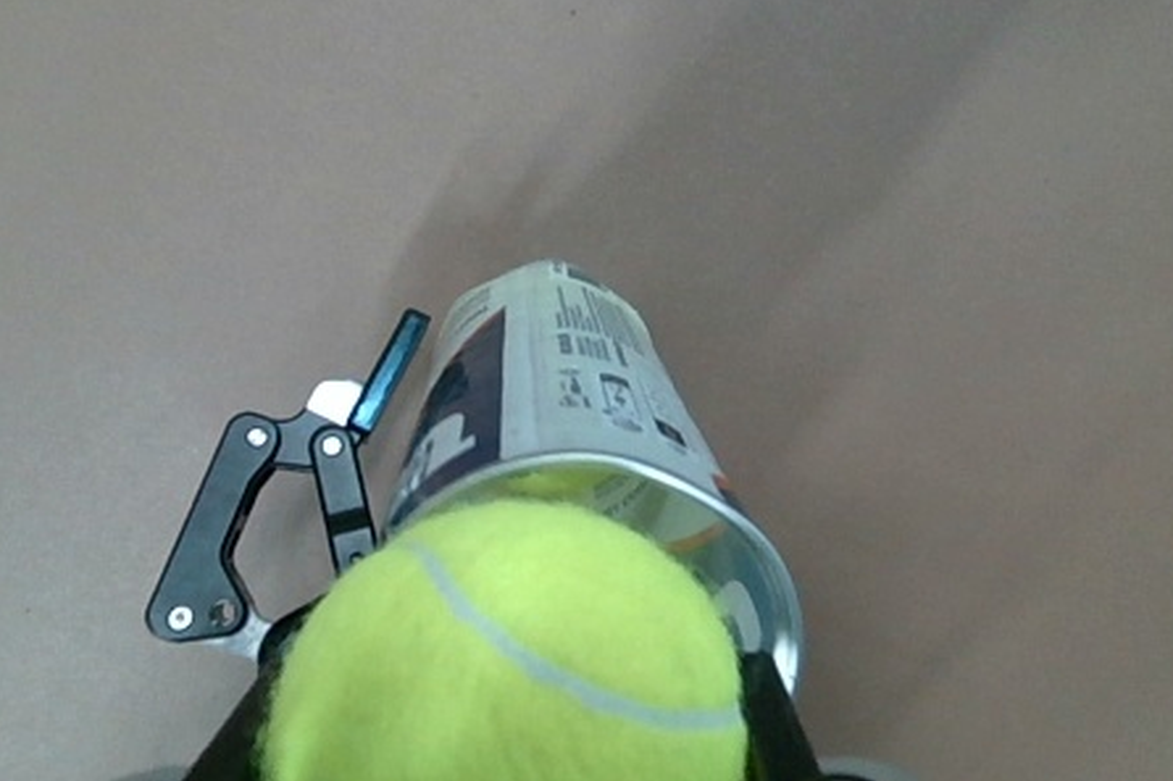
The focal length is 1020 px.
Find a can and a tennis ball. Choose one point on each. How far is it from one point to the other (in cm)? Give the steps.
Can: pixel (556, 401), depth ≈ 19.3 cm
Tennis ball: pixel (503, 748), depth ≈ 11.3 cm
Gap in the image plane ≈ 3.3 cm
Depth gap = 19.3 − 11.3 = 8.0 cm
Total distance = √(gap in the image plane² + depth gap²) = √(3.3² + 8.0²) = 8.7 cm
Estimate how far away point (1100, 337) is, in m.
0.379
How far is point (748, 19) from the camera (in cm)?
34.6
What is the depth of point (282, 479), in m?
0.373
